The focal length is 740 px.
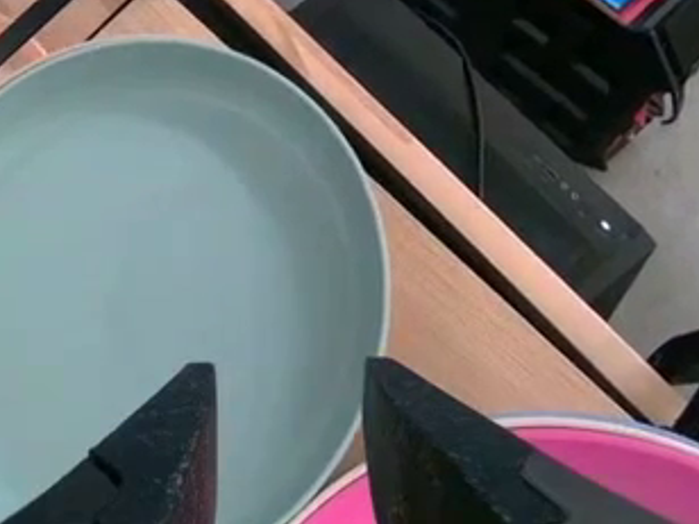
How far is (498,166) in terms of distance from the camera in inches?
31.76

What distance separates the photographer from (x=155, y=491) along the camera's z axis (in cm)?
6.4

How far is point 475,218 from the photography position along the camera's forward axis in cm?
42.6

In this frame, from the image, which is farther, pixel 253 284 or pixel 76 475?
pixel 253 284

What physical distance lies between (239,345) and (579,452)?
111mm

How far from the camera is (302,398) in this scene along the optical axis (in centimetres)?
23.6

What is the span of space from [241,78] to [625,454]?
0.167 m

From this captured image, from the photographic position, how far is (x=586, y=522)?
0.066 m

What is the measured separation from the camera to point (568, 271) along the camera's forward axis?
77.9cm

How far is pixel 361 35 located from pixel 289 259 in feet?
2.133

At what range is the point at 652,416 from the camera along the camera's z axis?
396 mm

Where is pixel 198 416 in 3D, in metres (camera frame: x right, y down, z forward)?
(-0.017, 0.018, 0.082)

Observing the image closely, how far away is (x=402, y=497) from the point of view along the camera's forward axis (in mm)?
89

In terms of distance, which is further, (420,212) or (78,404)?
(420,212)

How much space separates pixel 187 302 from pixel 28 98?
0.098m

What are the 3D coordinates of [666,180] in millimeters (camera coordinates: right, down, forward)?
(504, -133, 1299)

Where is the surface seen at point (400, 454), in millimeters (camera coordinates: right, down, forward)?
(6, 23, 89)

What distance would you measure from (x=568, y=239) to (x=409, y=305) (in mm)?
544

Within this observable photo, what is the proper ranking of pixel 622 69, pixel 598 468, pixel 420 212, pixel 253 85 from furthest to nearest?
pixel 622 69 → pixel 420 212 → pixel 253 85 → pixel 598 468

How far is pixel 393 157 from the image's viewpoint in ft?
1.424

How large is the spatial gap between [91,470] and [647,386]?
38.2 centimetres

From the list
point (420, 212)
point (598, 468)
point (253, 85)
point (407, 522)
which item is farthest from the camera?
point (420, 212)

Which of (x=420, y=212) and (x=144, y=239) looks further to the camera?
(x=420, y=212)
